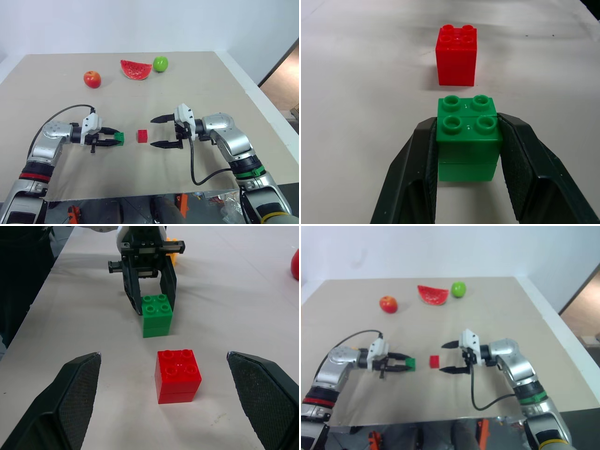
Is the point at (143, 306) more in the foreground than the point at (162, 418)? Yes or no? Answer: no
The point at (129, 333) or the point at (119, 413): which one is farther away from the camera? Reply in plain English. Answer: The point at (129, 333) is deeper.
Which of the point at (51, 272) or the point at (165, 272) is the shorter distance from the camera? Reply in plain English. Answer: The point at (165, 272) is nearer the lens.
